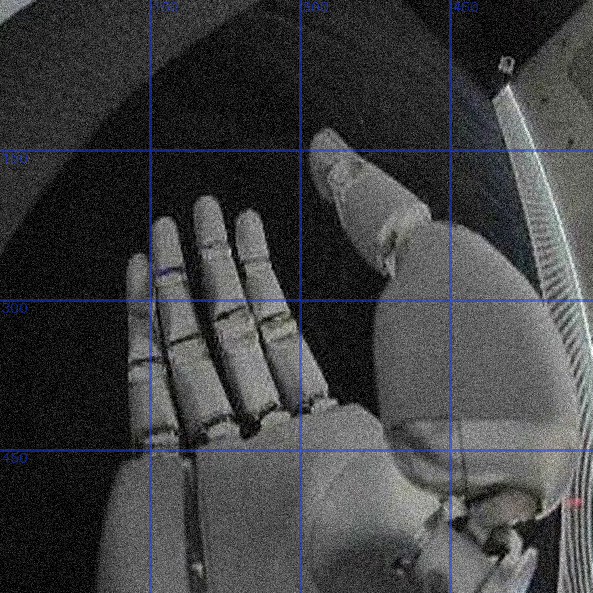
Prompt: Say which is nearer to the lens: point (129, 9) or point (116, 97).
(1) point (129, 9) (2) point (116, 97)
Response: (1) point (129, 9)

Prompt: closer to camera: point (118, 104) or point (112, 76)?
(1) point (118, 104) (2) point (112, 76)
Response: (2) point (112, 76)

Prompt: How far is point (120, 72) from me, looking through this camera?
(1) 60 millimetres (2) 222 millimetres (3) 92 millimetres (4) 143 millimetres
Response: (2) 222 millimetres

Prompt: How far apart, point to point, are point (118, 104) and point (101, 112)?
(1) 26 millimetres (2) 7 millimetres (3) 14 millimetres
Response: (1) 26 millimetres

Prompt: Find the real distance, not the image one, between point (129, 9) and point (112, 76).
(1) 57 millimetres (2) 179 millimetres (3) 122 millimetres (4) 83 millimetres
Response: (1) 57 millimetres

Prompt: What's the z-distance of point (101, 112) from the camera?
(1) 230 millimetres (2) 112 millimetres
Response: (1) 230 millimetres

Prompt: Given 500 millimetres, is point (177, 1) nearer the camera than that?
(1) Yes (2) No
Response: (1) Yes

